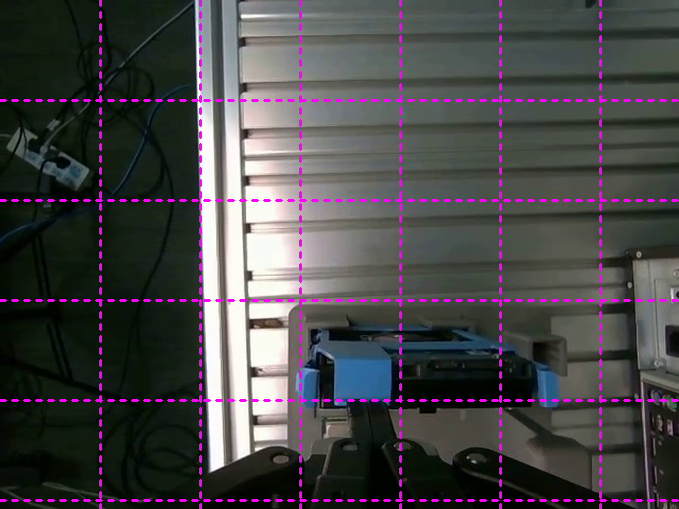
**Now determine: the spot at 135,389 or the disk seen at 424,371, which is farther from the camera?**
the spot at 135,389

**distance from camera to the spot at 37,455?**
115.6 centimeters

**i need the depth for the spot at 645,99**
36.2 centimeters

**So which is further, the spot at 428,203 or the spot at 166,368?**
the spot at 166,368

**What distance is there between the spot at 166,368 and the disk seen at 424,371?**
113.1 centimeters

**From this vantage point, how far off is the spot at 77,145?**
116.9 centimeters

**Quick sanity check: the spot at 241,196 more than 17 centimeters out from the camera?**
yes

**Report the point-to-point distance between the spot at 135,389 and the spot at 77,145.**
70.4 centimeters

